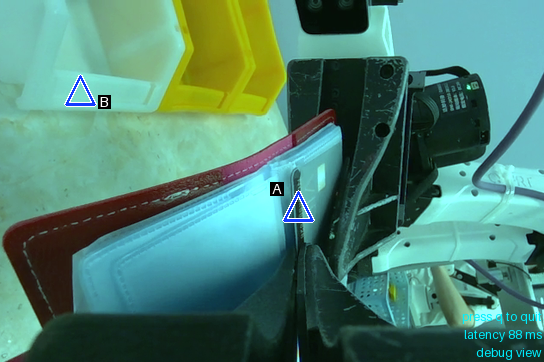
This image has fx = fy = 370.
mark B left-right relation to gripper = left
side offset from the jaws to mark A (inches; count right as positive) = -0.1
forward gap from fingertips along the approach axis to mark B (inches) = 5.8
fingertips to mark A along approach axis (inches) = 0.5
